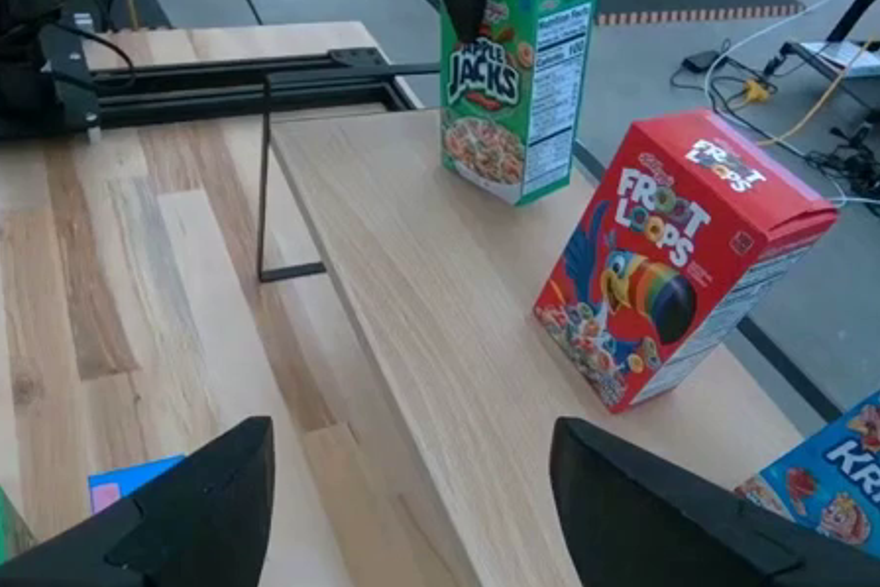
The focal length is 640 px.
For a two-finger grasp, how wide is the red box seen at (700, 222) in centimeters? No need to be exact. Leave out the unit.
Answer:
8
Please, the length of the red box seen at (700, 222) in centimeters? No need to be exact. Leave out the unit.
Answer:
12
Estimate how far from the lens the green box seen at (513, 75) is. In centimeters, please. No need to be exact. Leave out the unit.
Answer:
33
